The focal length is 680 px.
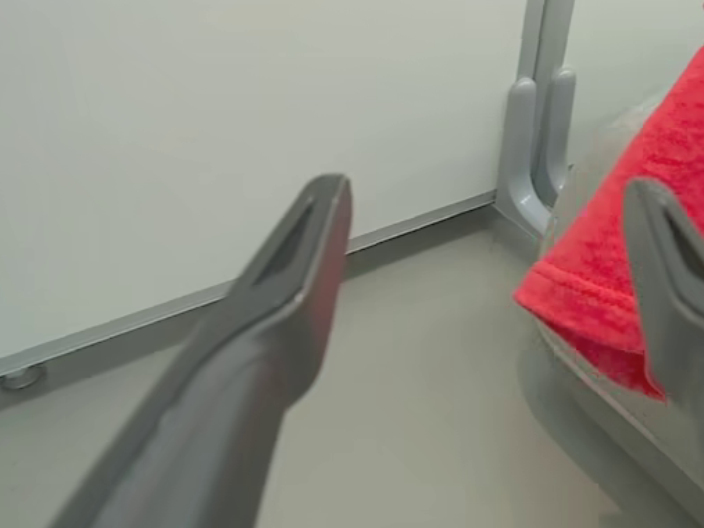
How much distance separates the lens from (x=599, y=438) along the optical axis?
66.8 centimetres

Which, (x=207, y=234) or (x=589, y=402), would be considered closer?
(x=589, y=402)

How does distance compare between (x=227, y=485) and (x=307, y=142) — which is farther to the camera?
(x=307, y=142)

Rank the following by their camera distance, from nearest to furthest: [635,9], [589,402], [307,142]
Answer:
[589,402] < [307,142] < [635,9]

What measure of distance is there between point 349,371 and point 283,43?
13.67 inches

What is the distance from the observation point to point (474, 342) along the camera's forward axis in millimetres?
772

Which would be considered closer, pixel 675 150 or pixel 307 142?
pixel 675 150

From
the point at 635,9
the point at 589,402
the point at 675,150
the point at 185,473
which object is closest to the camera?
the point at 185,473

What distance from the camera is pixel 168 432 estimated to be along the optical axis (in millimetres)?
70

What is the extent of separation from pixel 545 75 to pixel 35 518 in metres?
0.682

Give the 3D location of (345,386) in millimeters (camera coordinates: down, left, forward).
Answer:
(124, 2, 730)

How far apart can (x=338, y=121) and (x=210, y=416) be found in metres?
0.634

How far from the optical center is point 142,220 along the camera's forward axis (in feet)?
2.120

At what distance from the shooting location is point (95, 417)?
709 millimetres

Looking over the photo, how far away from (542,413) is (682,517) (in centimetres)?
15.9

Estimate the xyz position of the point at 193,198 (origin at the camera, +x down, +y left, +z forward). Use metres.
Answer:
(-0.064, 0.144, 0.657)

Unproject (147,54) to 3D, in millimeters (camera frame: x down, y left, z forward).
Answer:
(-169, 162, 556)

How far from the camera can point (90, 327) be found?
0.689m

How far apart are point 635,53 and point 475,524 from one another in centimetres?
63.6

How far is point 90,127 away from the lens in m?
0.570

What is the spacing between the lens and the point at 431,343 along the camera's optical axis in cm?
77.4

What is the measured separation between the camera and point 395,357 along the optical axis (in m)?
0.760

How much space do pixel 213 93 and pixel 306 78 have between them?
0.089 m
